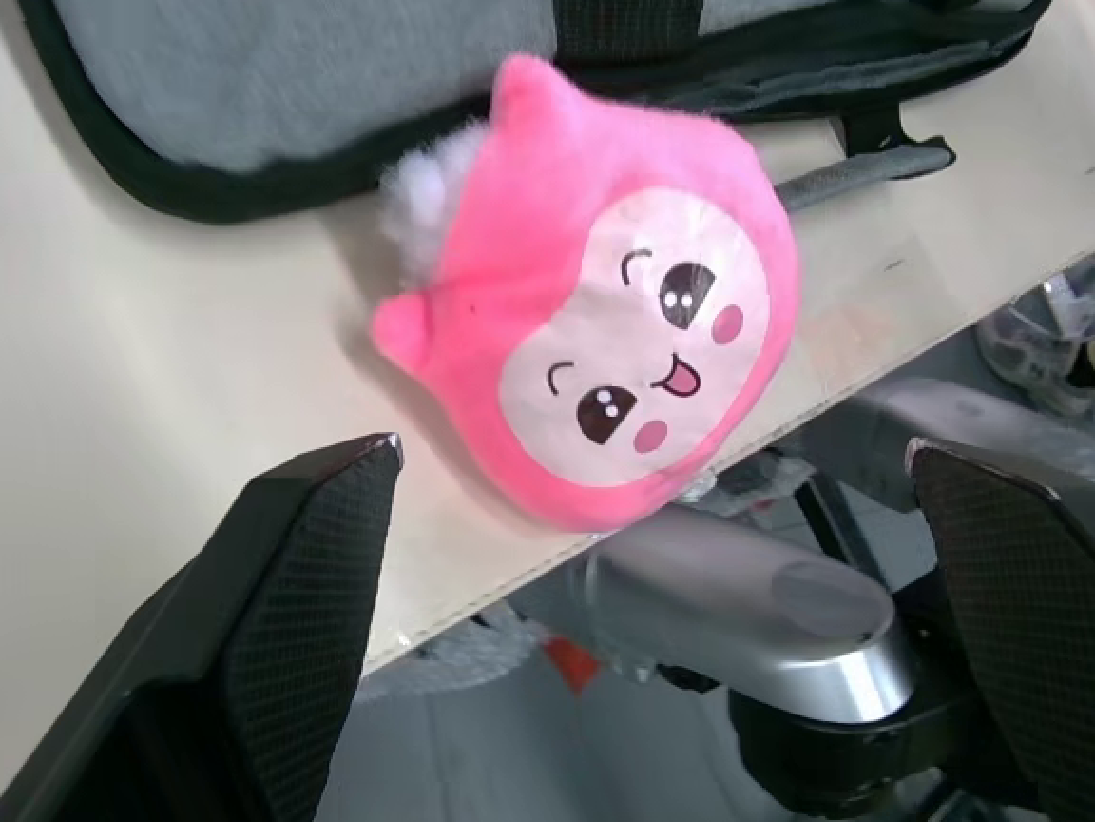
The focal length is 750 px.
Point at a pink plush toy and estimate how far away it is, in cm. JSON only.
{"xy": [601, 311], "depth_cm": 14.6}
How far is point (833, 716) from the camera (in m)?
0.354
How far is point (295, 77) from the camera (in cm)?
15.1
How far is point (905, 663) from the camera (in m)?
0.364
